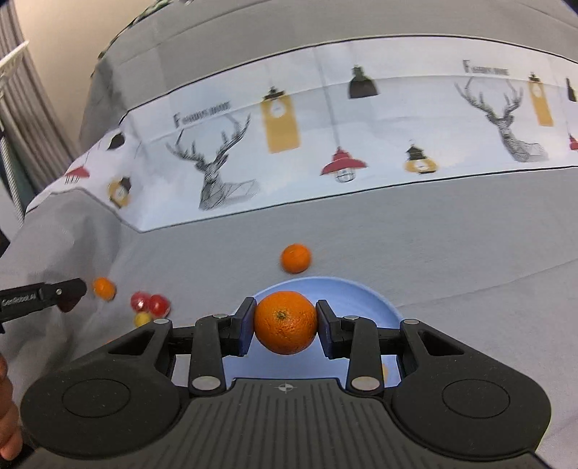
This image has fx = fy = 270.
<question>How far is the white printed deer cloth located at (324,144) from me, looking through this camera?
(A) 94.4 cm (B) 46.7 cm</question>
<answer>B</answer>
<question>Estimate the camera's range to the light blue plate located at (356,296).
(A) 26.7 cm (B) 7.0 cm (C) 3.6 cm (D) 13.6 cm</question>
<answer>A</answer>
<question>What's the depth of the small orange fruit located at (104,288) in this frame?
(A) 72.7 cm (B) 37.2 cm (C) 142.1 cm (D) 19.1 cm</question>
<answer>B</answer>
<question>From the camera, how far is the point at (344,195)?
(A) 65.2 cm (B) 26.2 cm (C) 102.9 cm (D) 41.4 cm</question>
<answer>D</answer>
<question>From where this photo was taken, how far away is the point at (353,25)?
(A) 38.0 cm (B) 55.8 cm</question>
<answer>A</answer>
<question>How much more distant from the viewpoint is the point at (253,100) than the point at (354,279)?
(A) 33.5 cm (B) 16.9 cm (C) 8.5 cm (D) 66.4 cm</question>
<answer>B</answer>
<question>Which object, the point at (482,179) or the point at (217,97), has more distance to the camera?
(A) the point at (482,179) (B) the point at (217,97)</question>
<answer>B</answer>
